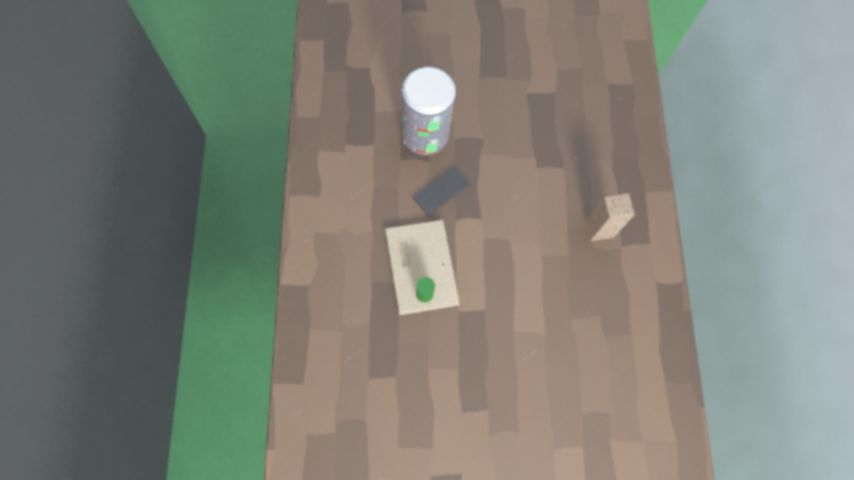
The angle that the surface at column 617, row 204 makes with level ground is 0°.
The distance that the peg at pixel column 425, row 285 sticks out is 40 mm.
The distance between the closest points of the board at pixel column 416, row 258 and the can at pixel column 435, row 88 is 102 mm.
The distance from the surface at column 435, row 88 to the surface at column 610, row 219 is 271 mm.
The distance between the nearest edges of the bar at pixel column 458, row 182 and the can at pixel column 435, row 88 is 31 mm.
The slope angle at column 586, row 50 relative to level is 0°.
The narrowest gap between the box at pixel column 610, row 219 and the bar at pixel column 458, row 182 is 166 mm.
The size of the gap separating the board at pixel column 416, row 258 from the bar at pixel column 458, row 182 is 12 mm.
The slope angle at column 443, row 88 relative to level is 1°.
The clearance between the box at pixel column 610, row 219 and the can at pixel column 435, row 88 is 221 mm.
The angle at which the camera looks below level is 71°.
